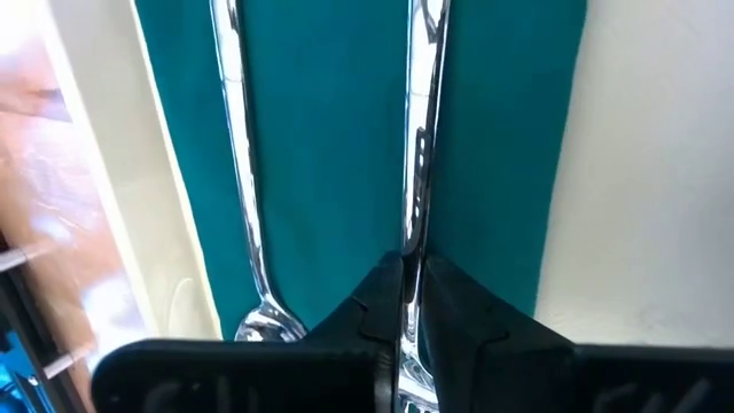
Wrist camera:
the dark green napkin at x=333, y=137 camera range	11 cm.
camera range to point x=125, y=68	13 cm.
the spoon at x=235, y=149 or the fork at x=419, y=137 in front	The fork.
point x=354, y=320 distance from viewpoint	7 cm.
depth to point x=273, y=325	15 cm.
closest between point x=387, y=137 and point x=231, y=263	Point x=387, y=137.
camera-nearest of point x=468, y=115 and point x=613, y=357	Point x=613, y=357.
true distance point x=125, y=68 to the spoon at x=235, y=149	5 cm.
